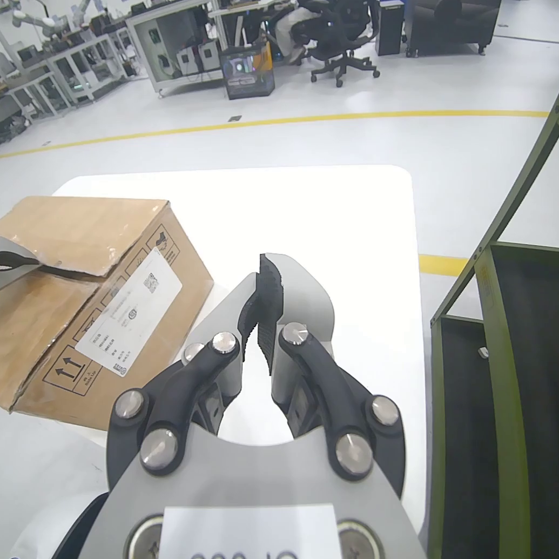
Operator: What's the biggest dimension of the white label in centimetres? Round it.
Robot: 13 centimetres
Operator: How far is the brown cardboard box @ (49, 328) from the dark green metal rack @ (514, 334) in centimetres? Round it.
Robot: 68 centimetres
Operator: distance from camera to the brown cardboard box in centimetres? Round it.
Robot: 22 centimetres
